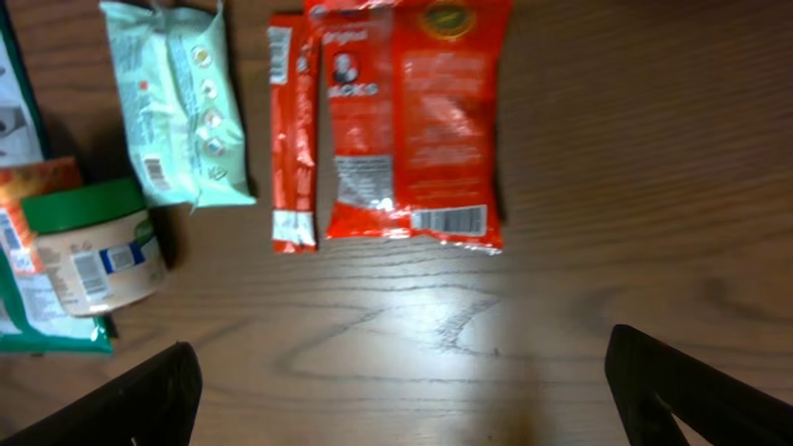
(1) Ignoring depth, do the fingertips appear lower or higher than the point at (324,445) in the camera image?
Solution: In the camera image, the fingertips appear higher than the point at (324,445).
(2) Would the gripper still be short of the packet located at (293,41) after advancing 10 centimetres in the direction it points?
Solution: Yes.
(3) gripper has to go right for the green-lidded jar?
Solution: No.
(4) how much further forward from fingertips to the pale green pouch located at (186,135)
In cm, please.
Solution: Around 18.7 centimetres to go.
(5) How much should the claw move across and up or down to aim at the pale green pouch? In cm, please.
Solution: Slide 13.5 centimetres to the left and 1.4 centimetres up.
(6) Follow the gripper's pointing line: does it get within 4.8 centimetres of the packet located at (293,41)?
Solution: No.
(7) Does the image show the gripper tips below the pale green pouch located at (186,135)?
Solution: Yes.
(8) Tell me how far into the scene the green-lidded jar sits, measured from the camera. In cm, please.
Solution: Somewhere near 25.5 centimetres.
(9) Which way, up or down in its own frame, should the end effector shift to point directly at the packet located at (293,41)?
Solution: For pointing at the packet located at (293,41), the required vertical shift in gripper coordinates is up.
